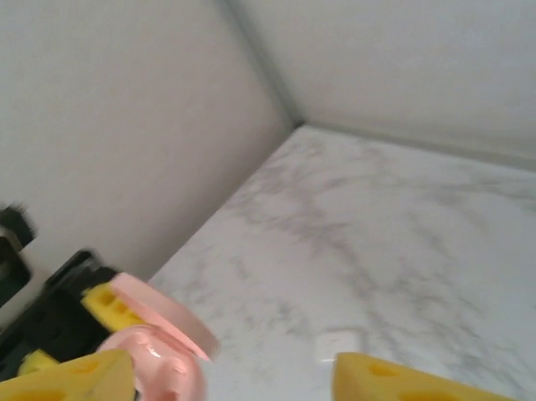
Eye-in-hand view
how far is the pink case located at (164, 347) off the gripper centerline, left or right?

3.1 centimeters to the left.

What advance is still needed to bring the fingertips level with the pink case located at (164, 347)?

6.2 centimeters.

